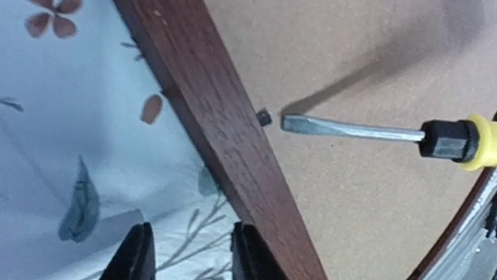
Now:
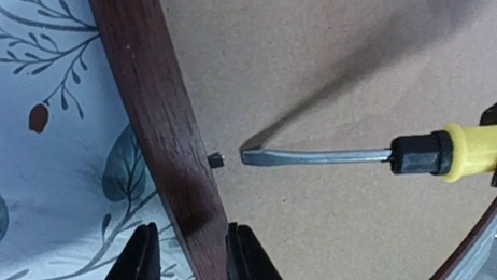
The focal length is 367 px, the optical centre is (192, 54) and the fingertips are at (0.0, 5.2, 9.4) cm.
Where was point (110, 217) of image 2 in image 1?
[198, 211]
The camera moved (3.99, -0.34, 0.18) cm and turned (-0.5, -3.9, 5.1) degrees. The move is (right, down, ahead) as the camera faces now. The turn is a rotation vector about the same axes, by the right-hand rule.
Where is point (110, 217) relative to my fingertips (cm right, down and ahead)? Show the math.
Same point in image 1: (198, 211)
Lens distortion: large, but it has little effect on this depth
Corrected for the turn = (198, 211) rotated by (0.5, 3.9, -5.1) degrees = (237, 206)
Parallax in x = 237 - 110 = 127 px
Pixels from centre = 237 - 192 = 45 px
Depth = (focal length * move right - pixels from centre * move ahead) / parallax = (367 * 3.99 - 45 * 0.18) / 127 = (1464.33 - 8.1) / 127 = 1456.23 / 127 = 11.5 cm
Right of the camera: about -2.8 cm
Down from the camera: about 5.5 cm
From the fingertips = (right, down, depth) - fingertips = (-2.8, 5.5, 11.5) - (0.0, 5.2, 9.4) = (-2.8, 0.3, 2.1) cm
Is that point where the fingertips would close? no
